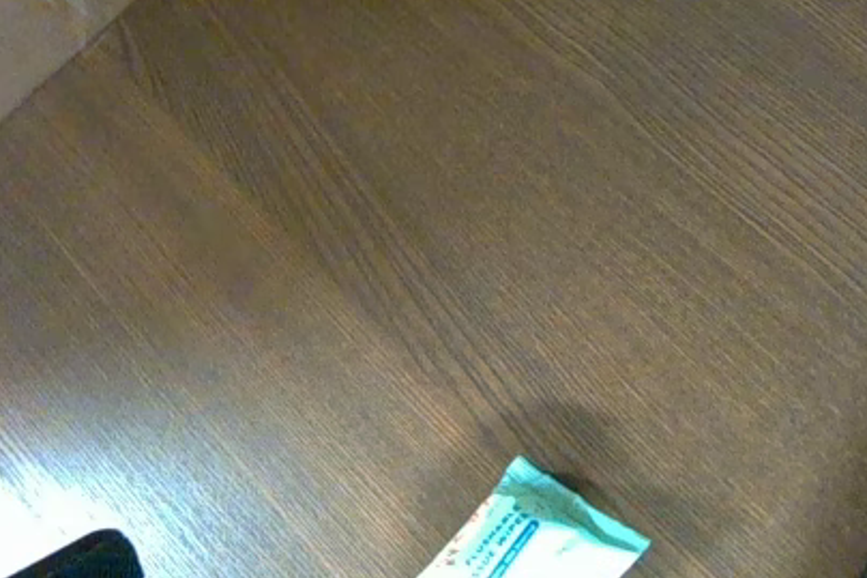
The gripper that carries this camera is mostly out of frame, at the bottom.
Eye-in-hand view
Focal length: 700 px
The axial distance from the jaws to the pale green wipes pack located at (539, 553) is 0.15 m.
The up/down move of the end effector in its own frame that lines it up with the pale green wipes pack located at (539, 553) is 0.14 m down.
